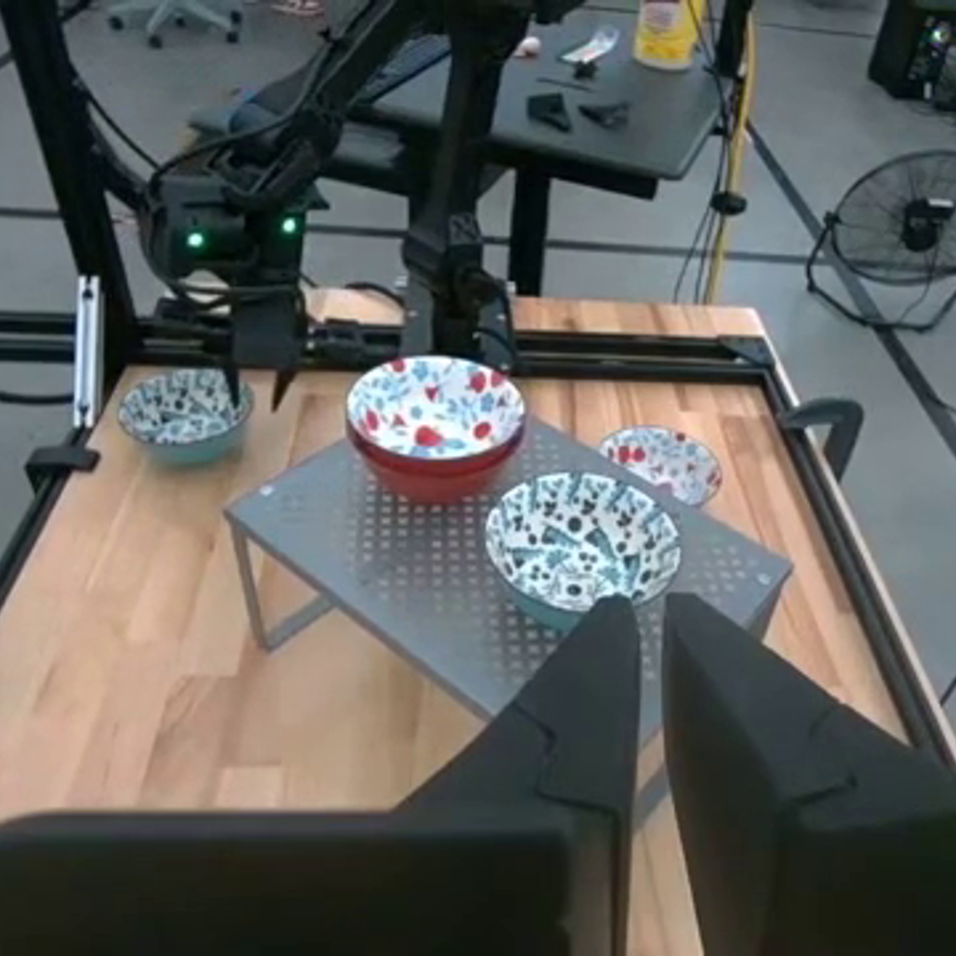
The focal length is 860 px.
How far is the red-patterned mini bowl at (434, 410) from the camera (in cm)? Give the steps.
Physical size ≈ 12.0 cm
Opposite edges: (346, 414), (524, 414)
Size in pixels = 524 - 346 = 178 px
Depth = focal length × physical size / size in pixels = 860 × 12.0 / 178 = 58.0 cm
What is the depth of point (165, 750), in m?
0.607
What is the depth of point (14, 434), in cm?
206.2
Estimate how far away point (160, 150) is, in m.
3.327
